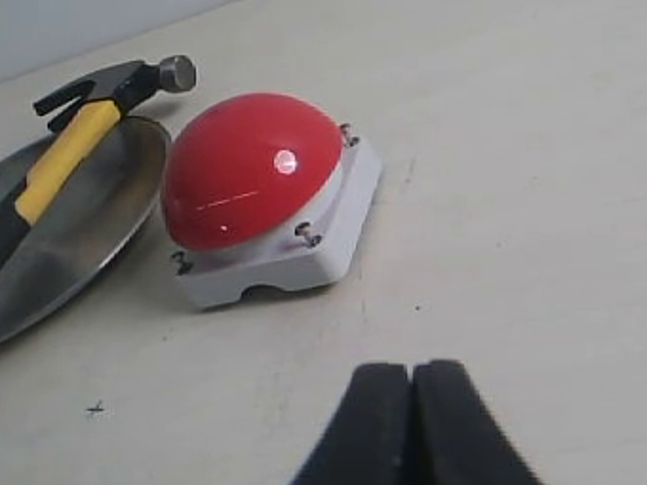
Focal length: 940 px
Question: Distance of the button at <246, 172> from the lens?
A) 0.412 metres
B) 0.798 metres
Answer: A)

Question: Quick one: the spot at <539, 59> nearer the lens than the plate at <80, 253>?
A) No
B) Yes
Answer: B)

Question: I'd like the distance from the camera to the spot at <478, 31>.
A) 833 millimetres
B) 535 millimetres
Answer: B)

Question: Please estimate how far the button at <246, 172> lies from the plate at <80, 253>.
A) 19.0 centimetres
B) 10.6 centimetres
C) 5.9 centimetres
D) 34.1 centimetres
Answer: A)

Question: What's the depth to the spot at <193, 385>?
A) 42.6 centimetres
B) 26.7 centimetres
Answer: A)

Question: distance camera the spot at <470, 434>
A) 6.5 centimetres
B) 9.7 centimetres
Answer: B)

